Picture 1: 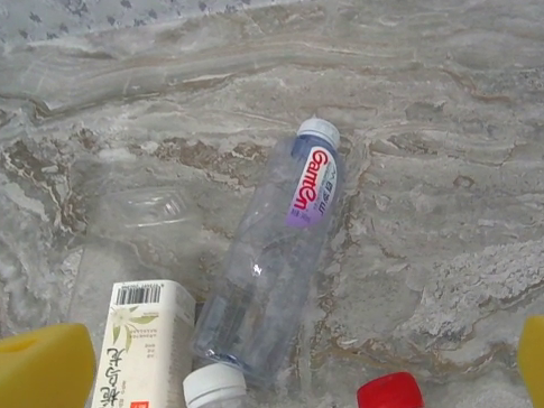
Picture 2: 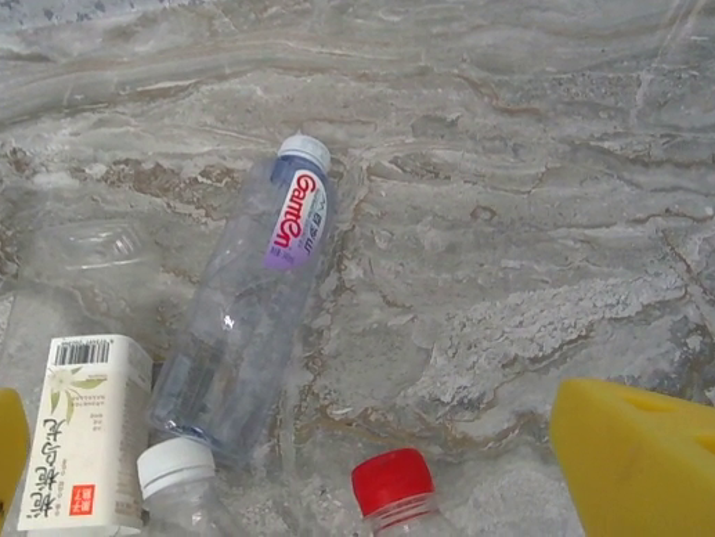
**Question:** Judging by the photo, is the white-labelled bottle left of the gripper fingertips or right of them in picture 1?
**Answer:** left

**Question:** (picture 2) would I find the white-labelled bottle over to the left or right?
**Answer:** left

